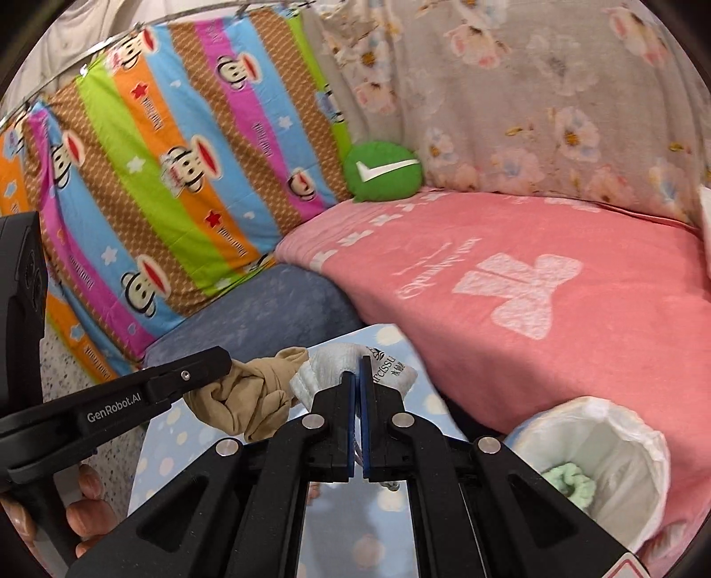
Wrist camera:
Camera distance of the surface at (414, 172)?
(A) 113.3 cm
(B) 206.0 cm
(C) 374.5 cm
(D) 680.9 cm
A

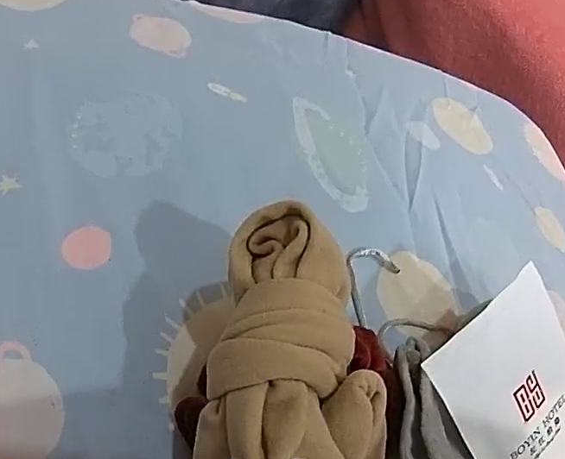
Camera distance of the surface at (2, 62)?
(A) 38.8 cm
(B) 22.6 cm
B

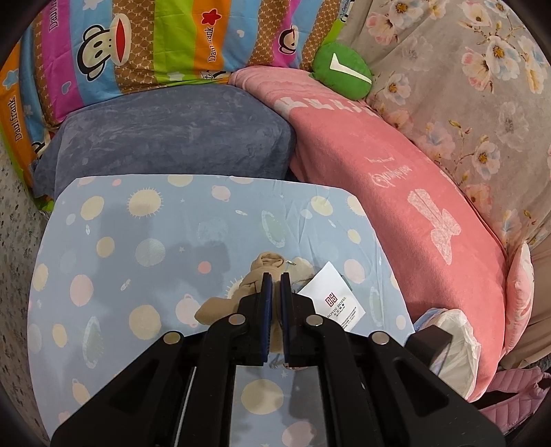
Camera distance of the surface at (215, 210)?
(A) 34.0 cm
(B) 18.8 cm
A

